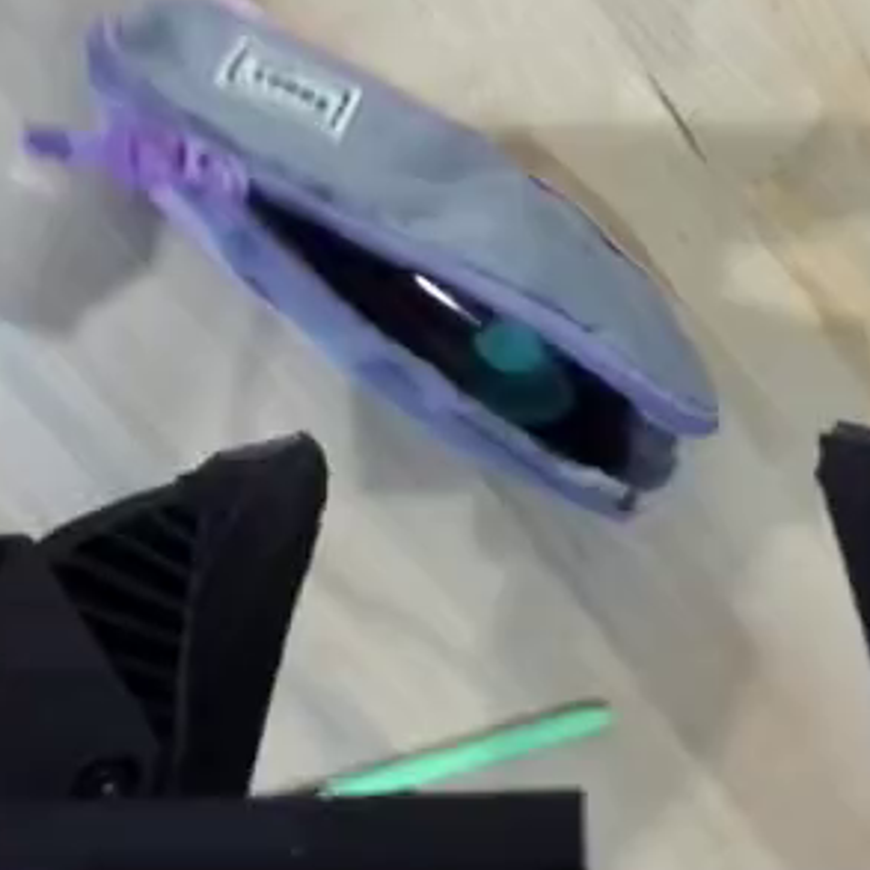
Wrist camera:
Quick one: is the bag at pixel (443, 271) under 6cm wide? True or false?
False.
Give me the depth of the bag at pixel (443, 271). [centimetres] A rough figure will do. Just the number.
30
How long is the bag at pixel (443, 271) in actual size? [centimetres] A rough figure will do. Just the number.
22
